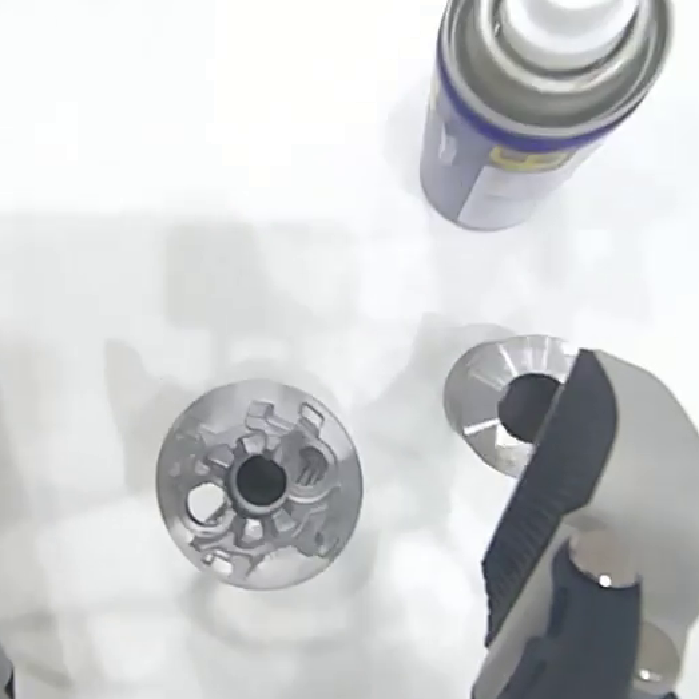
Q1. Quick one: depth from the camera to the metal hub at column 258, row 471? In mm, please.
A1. Approximately 174 mm.

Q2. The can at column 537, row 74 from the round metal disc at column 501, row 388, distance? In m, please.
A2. Approximately 0.082 m.

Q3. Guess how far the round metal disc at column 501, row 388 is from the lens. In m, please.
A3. Approximately 0.171 m.

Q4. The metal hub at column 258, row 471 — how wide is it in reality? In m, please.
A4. Approximately 0.057 m.

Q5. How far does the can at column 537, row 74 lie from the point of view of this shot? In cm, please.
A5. Approximately 12.0 cm.

